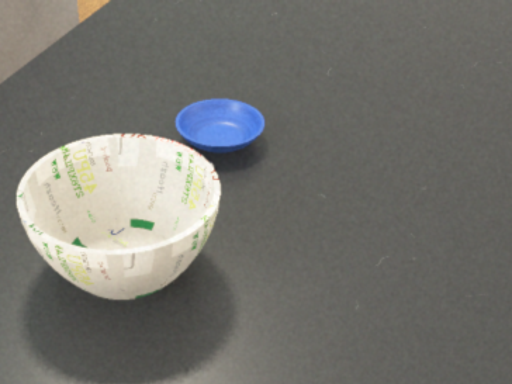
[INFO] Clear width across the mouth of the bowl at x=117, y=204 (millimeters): 142
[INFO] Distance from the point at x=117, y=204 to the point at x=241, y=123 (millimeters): 183
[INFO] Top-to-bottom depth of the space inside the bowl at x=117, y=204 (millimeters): 70
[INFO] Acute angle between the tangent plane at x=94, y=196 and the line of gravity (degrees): 28
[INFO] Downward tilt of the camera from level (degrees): 36
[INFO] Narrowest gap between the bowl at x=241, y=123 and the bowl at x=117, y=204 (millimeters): 87
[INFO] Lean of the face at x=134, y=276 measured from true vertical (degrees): 19
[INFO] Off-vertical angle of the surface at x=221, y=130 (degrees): 89
